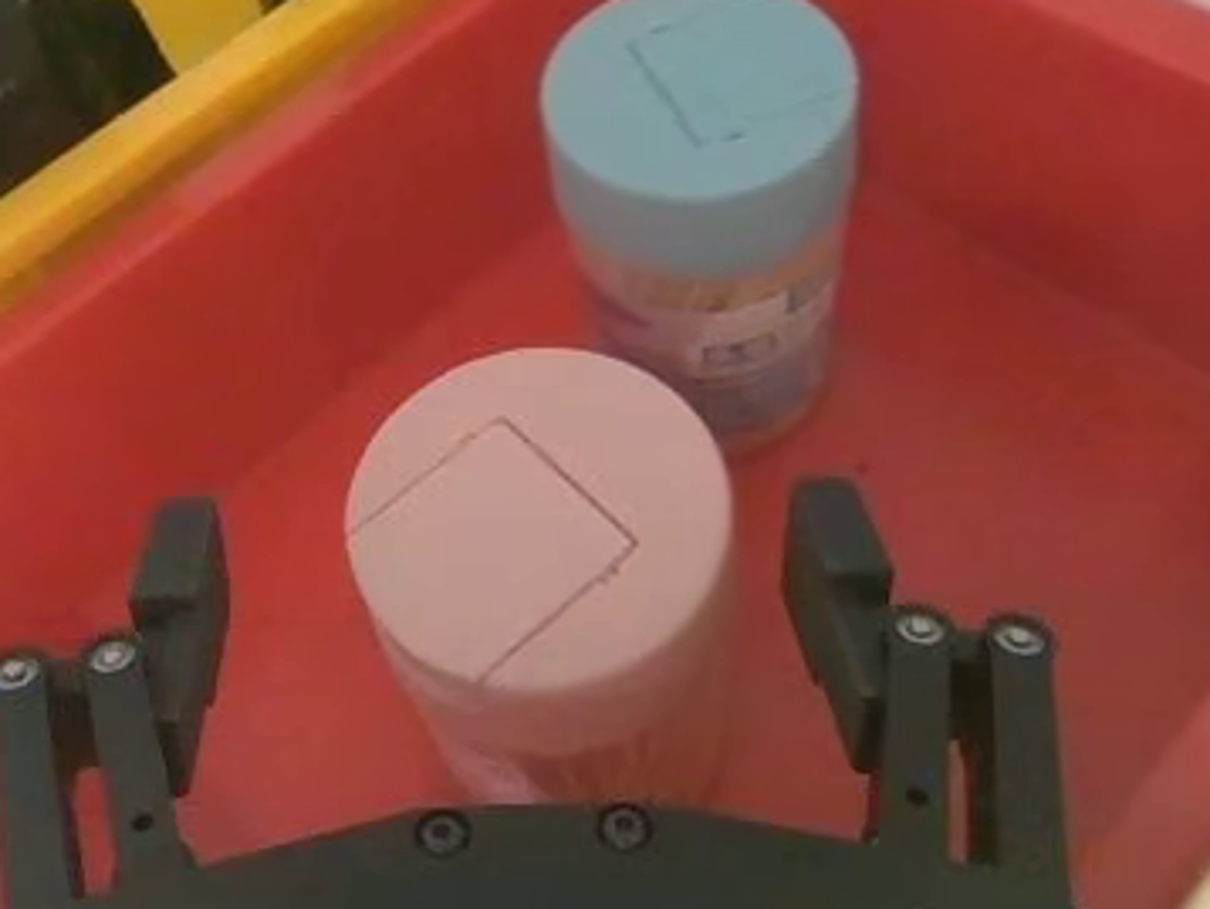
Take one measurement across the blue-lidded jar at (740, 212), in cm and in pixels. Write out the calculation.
Actual size ≈ 4.3 cm
Edge pixels: (562, 212), (843, 212)
Apparent size = 843 - 562 = 281 px
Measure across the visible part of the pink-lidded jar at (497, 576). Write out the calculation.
Actual size ≈ 4.5 cm
Edge pixels: (356, 576), (731, 576)
Apparent size = 731 - 356 = 375 px
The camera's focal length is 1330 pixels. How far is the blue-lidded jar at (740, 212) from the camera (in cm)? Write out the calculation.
Depth = focal length · actual size / apparent size = 1330 · 4.3 / 281 = 20.4 cm
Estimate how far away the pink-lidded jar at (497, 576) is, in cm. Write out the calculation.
Depth = focal length · actual size / apparent size = 1330 · 4.5 / 375 = 16.0 cm
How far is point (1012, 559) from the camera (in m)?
0.228
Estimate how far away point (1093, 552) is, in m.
0.227
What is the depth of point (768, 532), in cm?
24.3
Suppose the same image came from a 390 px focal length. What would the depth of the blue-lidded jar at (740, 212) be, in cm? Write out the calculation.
Depth = focal length · actual size / apparent size = 390 · 4.3 / 281 = 6.0 cm
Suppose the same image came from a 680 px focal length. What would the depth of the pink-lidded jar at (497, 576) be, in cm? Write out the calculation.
Depth = focal length · actual size / apparent size = 680 · 4.5 / 375 = 8.2 cm
